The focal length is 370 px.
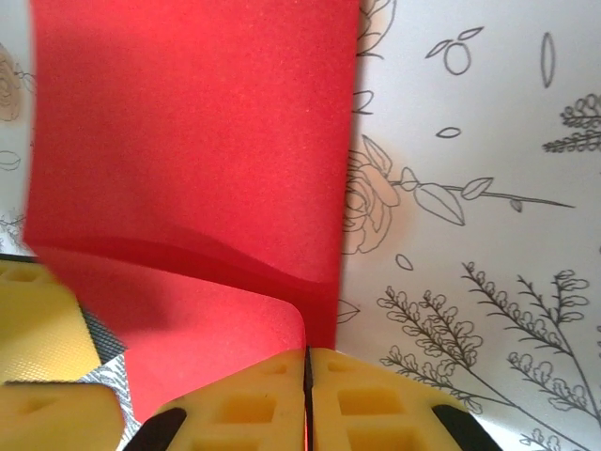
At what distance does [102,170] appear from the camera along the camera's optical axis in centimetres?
12.1

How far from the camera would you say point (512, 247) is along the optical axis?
0.073 metres

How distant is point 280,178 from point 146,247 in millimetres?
59

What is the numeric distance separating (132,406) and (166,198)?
0.330ft

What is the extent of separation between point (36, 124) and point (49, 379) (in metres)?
0.091

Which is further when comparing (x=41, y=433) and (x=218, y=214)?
(x=218, y=214)

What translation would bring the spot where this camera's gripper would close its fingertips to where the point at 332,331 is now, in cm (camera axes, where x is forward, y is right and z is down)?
(0.5, 0.7, -0.7)

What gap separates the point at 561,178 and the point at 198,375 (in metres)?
0.119

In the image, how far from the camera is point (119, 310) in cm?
12.6

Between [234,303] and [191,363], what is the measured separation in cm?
3.4

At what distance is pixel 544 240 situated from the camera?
0.229 feet

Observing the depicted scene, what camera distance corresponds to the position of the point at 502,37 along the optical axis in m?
0.064

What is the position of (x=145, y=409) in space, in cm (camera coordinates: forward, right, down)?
(15.1, -6.6, 7.6)

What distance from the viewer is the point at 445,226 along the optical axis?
0.078 m

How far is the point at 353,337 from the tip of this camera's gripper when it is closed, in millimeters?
14

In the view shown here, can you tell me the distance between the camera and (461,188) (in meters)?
0.074

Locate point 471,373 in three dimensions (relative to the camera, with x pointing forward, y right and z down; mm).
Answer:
(84, 39, 34)

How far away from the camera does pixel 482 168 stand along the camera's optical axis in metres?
0.071

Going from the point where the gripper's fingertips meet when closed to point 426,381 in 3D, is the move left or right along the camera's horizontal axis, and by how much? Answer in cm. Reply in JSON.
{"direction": "right", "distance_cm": 2.9}

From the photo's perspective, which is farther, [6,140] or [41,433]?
[6,140]

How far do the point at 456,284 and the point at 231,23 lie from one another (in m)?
0.079

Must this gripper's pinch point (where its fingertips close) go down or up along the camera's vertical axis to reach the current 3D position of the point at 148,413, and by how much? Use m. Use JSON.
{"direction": "down", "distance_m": 0.043}

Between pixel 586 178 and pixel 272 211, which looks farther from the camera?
pixel 272 211

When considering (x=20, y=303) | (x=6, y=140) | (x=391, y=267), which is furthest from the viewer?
(x=6, y=140)

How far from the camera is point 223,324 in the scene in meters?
0.113

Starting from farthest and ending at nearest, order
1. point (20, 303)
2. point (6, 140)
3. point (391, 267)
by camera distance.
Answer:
point (6, 140)
point (20, 303)
point (391, 267)

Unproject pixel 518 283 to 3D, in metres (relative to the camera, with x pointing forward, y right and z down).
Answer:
(0.074, 0.044, 0.012)
